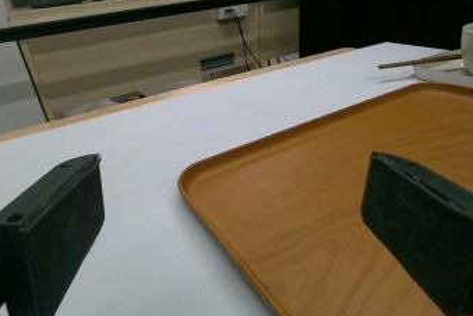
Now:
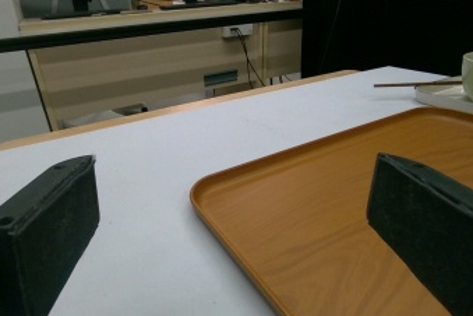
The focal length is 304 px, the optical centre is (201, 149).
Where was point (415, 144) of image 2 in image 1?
[411, 122]
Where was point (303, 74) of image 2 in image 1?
[301, 54]
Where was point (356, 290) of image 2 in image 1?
[346, 274]
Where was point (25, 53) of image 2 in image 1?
[16, 44]
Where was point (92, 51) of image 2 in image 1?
[85, 39]
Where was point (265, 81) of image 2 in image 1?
[263, 63]
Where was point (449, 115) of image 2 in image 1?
[448, 90]
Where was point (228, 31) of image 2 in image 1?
[222, 13]
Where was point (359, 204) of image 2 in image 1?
[352, 186]
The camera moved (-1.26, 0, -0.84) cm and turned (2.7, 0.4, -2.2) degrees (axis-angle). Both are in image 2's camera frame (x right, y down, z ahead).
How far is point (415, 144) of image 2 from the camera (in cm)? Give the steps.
Match in image 1: (411, 122)
Lens distortion: small
With the camera's turn undone = (411, 122) rotated by (-2.7, -0.4, 2.2) degrees = (408, 144)
Shift in x = 408 - 415 = -7 px, too small to triangulate
Depth by eye ≈ 33.6 cm
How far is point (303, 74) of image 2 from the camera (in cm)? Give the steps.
Match in image 1: (301, 54)
Lens distortion: small
With the camera's turn undone = (301, 54) rotated by (-2.7, -0.4, 2.2) degrees = (301, 73)
Shift in x = 301 - 303 = -2 px, too small to triangulate
Depth by eye ≈ 161.7 cm
